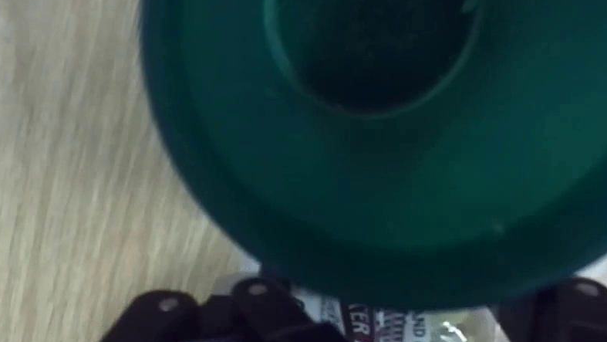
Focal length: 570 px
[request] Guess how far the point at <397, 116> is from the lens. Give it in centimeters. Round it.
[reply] About 14 centimeters.
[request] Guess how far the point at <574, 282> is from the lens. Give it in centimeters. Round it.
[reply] About 13 centimeters.
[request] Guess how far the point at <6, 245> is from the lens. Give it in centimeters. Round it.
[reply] About 17 centimeters.
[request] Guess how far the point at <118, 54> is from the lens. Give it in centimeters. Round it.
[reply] About 15 centimeters.
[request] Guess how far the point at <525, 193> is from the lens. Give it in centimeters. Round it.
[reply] About 10 centimeters.
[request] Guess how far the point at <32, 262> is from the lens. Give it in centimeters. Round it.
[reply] About 17 centimeters.
